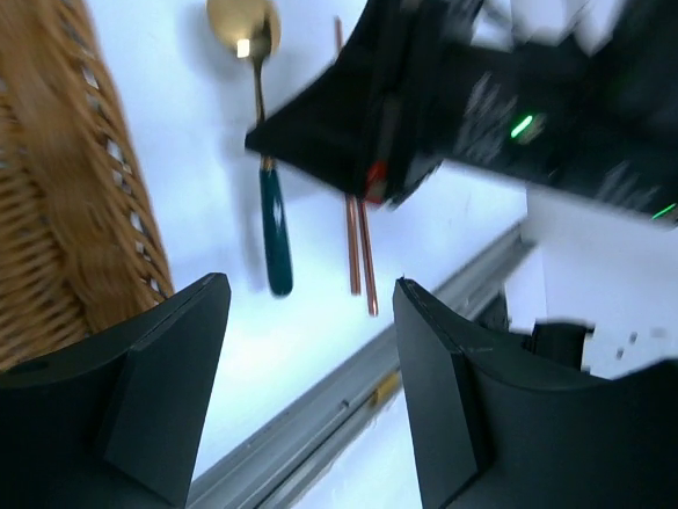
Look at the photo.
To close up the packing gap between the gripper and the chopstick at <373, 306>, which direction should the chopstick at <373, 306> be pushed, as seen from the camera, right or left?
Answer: left
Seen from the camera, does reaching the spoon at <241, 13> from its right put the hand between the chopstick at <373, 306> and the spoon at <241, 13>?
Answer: yes
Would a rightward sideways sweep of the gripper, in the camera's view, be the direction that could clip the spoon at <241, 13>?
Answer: no
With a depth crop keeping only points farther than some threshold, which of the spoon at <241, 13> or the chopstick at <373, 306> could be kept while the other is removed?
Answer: the chopstick
